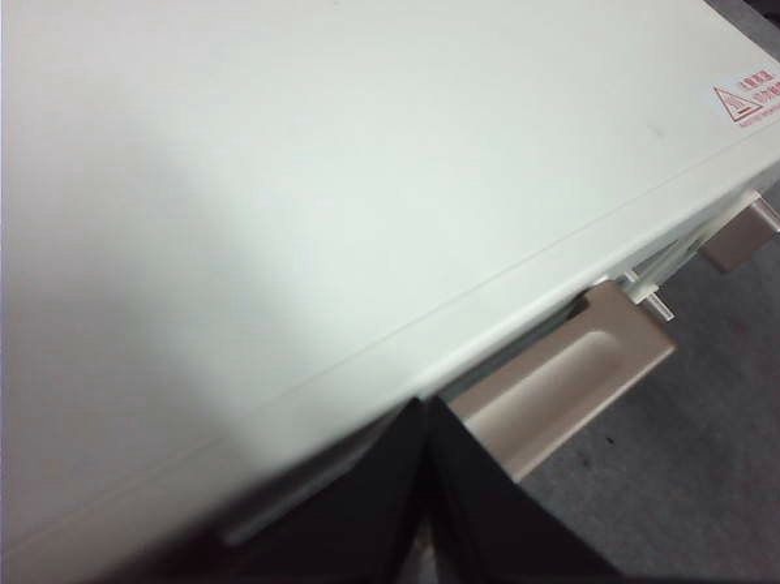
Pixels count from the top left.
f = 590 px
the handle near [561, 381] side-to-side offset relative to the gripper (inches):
right: 1.2
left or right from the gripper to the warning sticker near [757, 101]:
right
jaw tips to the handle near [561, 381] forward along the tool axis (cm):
2.0
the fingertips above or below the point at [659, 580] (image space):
above
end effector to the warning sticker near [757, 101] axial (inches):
4.6
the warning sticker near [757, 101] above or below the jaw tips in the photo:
above
